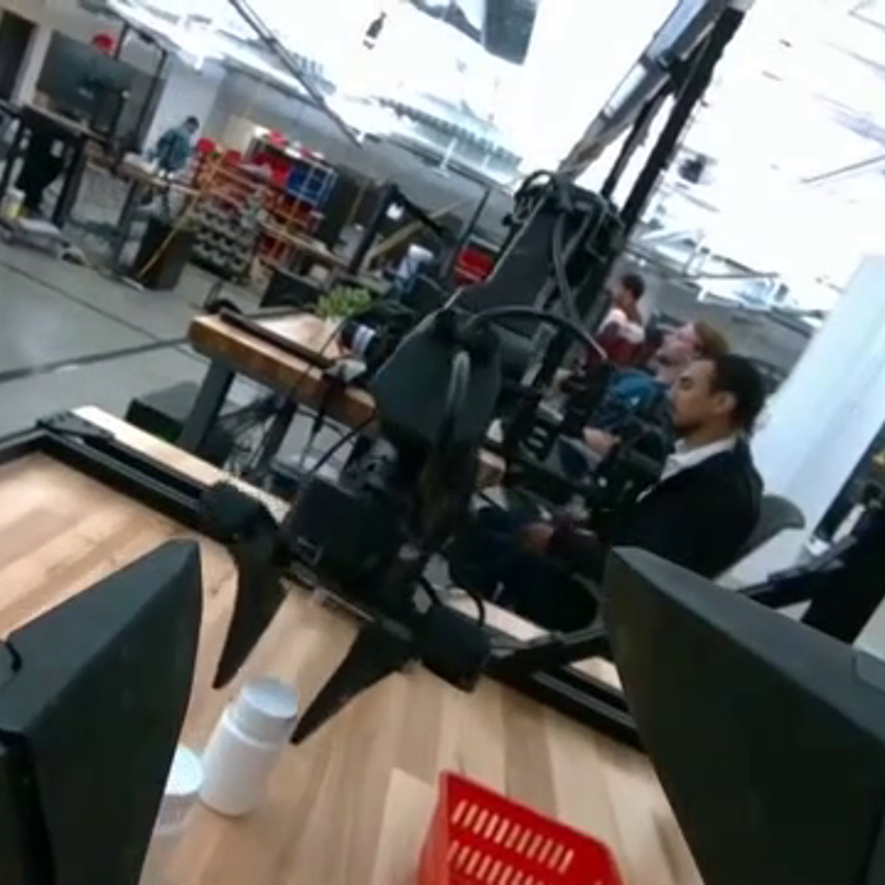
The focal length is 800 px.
Not the length, the width: how wide is the white cap at (269, 699)?
roughly 0.04m
What's the depth of the red basket at (492, 844) in this frame?
roughly 0.46m
